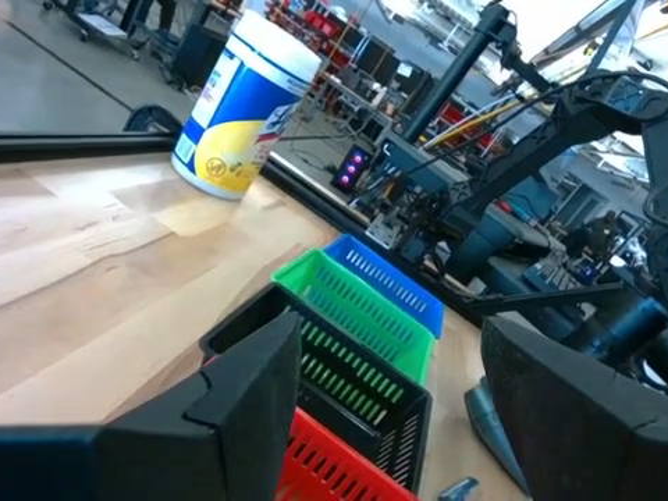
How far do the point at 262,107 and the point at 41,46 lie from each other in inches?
127.12

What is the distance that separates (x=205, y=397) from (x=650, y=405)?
0.064m

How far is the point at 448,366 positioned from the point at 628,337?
0.245 metres

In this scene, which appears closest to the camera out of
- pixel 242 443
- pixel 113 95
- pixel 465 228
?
pixel 242 443

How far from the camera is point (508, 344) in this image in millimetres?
90

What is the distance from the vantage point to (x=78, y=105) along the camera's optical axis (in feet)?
8.643

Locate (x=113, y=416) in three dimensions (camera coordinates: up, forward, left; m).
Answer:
(-0.100, 0.273, 0.132)

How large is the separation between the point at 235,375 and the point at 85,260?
35.0 centimetres

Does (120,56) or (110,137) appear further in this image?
(120,56)

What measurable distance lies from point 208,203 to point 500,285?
2.193 feet

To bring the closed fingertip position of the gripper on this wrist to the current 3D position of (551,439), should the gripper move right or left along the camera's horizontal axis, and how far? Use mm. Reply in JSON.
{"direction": "right", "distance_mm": 23}

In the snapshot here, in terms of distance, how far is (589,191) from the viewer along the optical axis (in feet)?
11.999

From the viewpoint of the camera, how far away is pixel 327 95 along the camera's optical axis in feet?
14.239

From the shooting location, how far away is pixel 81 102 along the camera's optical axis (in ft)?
8.827

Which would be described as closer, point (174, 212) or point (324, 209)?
point (174, 212)

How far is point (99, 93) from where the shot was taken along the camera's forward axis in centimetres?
292.5

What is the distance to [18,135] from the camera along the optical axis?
43.1 cm

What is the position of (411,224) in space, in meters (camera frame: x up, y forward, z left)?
(0.047, 0.822, -0.142)

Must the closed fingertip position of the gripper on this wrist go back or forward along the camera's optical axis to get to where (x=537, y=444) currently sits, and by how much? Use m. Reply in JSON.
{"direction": "back", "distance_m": 0.029}

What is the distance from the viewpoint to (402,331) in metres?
0.461

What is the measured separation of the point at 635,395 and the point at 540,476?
2.5 centimetres

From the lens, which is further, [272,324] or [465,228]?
[465,228]

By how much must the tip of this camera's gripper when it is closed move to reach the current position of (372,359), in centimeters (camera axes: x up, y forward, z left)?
(-7.0, 26.3, -1.8)

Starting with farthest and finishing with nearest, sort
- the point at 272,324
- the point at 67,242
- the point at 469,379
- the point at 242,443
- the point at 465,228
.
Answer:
the point at 465,228 → the point at 469,379 → the point at 67,242 → the point at 272,324 → the point at 242,443

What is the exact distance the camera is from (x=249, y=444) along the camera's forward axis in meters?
0.070

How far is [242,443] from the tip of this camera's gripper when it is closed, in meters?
0.051

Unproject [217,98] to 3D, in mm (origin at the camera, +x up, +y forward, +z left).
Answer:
(194, 581, 147)
